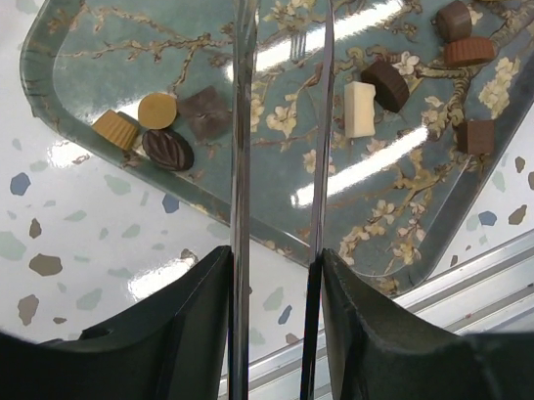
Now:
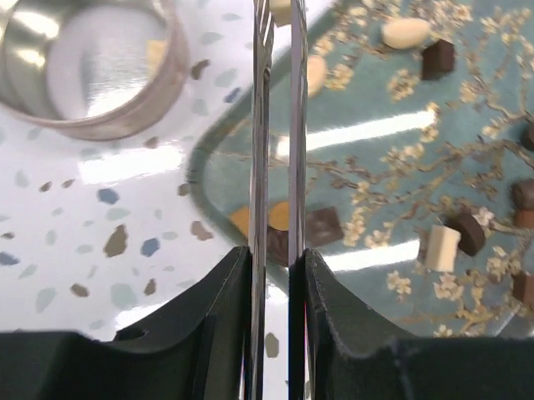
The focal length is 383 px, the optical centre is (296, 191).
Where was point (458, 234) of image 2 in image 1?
[371, 87]
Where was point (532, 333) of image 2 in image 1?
[487, 187]
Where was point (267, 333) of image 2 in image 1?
[181, 251]
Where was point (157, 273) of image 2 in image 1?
[38, 211]
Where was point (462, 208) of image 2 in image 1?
[377, 58]
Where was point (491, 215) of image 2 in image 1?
[416, 60]
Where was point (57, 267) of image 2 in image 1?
out of view
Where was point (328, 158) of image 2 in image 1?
[198, 33]
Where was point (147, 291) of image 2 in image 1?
[32, 234]
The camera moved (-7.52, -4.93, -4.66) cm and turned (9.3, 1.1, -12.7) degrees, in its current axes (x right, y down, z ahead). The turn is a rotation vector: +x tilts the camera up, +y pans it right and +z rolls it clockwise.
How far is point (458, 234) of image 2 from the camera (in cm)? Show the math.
In image 1: (371, 87)
Lens distortion: small
Corrected for the turn = (371, 87) rotated by (-9.3, -1.1, 12.7) degrees = (375, 169)
Disparity in x = 375 − 458 = -83 px
Pixels from centre = 375 − 296 = 79 px
Depth = (focal length × move right − pixels from centre × move ahead) / disparity = (383 × (-7.52) − 79 × (-4.66)) / (-83) = (-2880.16 − (-368.14)) / (-83) = -2512.02 / (-83) = 30.3 cm
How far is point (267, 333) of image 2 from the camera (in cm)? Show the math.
In image 1: (181, 251)
Lens distortion: small
Corrected for the turn = (181, 251) rotated by (-9.3, -1.1, 12.7) degrees = (151, 288)
Disparity in x = 151 − 267 = -116 px
Pixels from centre = 151 − 296 = -145 px
Depth = (focal length × move right − pixels from centre × move ahead) / disparity = (383 × (-7.52) − (-145) × (-4.66)) / (-116) = (-2880.16 − 675.7) / (-116) = -3555.86 / (-116) = 30.7 cm
